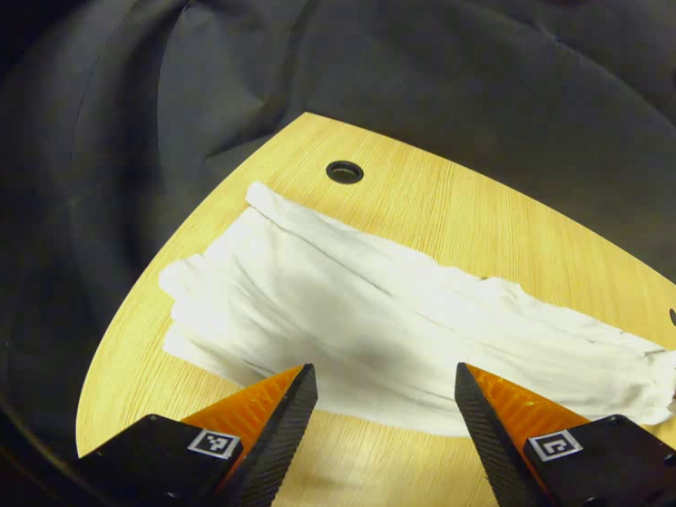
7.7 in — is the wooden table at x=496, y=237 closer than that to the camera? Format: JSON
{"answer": false}
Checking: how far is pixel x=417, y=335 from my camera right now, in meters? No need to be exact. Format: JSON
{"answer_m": 0.28}
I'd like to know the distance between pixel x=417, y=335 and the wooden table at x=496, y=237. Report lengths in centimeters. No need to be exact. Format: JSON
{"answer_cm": 23}
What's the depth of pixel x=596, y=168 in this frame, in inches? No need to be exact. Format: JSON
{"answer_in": 13}
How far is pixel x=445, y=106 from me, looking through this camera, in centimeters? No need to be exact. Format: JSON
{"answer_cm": 39}
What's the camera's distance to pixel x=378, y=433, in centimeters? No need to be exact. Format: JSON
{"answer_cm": 22}
